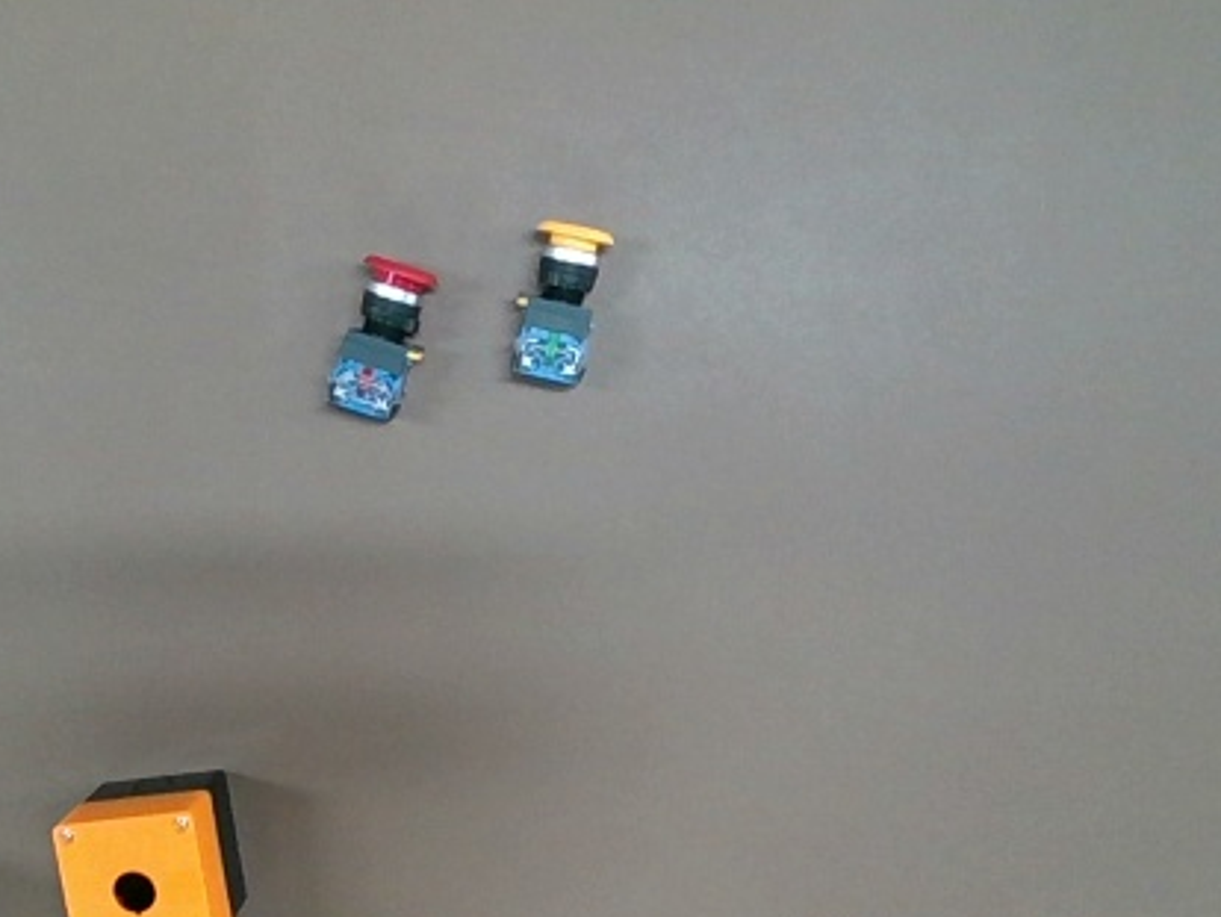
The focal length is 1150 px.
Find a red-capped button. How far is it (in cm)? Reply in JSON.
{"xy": [390, 269], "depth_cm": 56.0}
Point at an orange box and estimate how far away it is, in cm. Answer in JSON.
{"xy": [148, 859], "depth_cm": 56.8}
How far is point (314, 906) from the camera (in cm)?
63.6
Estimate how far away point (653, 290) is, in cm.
58.4
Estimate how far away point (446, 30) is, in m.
0.567
